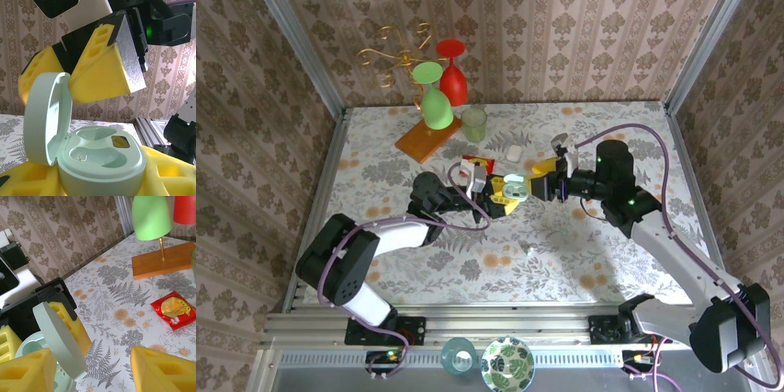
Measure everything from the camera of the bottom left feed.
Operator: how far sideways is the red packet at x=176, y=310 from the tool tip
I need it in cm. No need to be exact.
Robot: Approximately 21 centimeters to the right.
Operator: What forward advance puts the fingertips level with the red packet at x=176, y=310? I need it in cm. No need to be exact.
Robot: That'd be 26 centimeters.
